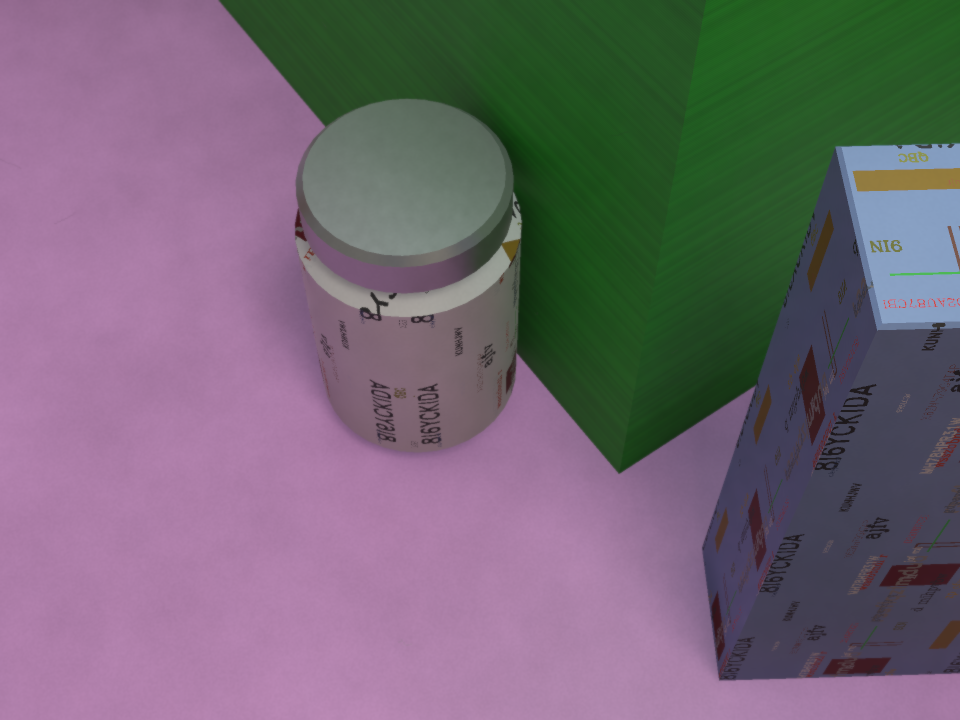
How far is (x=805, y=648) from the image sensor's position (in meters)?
0.34

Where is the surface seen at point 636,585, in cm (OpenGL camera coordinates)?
(4.5, -6.5, -38.1)

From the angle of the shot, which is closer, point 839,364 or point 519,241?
point 839,364

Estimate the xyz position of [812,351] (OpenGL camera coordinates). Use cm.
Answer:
(6.5, 0.2, -25.8)

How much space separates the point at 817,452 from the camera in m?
0.26

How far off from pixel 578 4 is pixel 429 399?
13.0 centimetres

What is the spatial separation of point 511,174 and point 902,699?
17.9 cm

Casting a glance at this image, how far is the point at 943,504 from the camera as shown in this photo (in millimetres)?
274

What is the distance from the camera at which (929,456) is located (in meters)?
0.26

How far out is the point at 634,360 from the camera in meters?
0.35

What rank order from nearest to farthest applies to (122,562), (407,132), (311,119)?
(407,132) → (122,562) → (311,119)

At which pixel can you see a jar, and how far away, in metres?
(411,271), 0.324 metres

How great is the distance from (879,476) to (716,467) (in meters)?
0.14

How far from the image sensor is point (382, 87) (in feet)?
1.33

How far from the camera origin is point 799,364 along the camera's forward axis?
0.27 meters

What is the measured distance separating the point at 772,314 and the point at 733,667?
0.10 meters

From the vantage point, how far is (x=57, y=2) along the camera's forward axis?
1.672 ft
